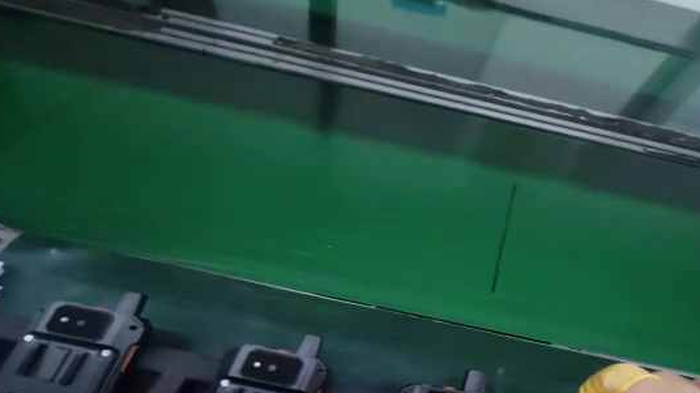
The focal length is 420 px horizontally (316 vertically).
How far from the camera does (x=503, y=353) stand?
28.9 centimetres

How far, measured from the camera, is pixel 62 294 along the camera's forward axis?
1.056ft

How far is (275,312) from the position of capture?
0.311 metres

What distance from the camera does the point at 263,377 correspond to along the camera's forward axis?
0.718 ft

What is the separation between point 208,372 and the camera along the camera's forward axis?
246 mm

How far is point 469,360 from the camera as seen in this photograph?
11.03 inches

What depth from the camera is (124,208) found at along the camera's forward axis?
1.314 feet

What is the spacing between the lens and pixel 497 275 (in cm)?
37.1
